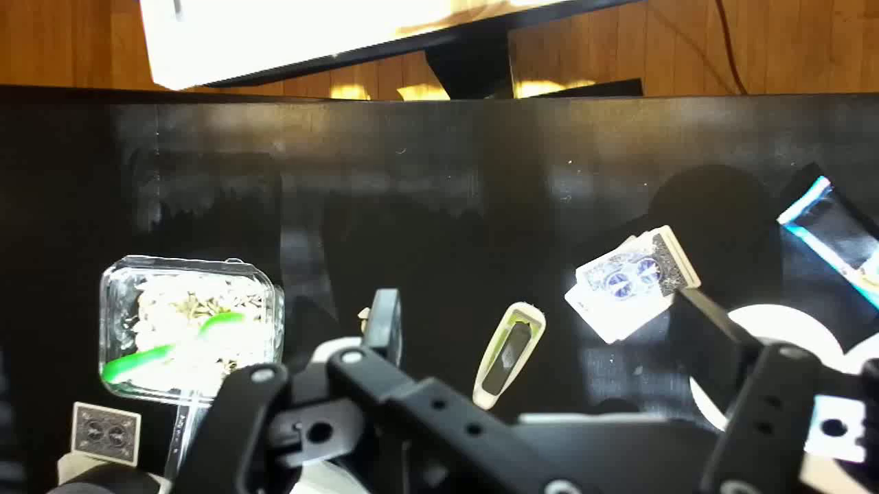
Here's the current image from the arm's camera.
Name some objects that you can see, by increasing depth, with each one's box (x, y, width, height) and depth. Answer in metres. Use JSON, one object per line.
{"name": "green and white utility knife", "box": [472, 302, 74, 108], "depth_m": 0.453}
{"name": "green plastic utensil", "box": [102, 312, 142, 72], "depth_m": 0.503}
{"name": "clear plastic container", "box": [99, 255, 185, 152], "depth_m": 0.539}
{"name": "playing card", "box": [71, 402, 70, 64], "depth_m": 0.606}

